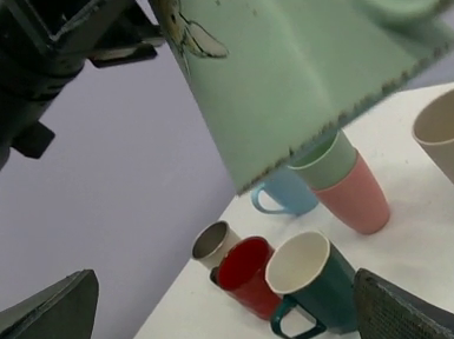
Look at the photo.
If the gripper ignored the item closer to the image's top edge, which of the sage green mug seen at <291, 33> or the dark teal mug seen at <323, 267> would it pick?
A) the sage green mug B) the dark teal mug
B)
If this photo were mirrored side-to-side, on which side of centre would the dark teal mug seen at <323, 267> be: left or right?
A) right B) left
B)
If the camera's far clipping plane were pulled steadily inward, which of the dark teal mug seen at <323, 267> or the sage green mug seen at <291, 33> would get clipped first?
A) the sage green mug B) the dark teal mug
B)
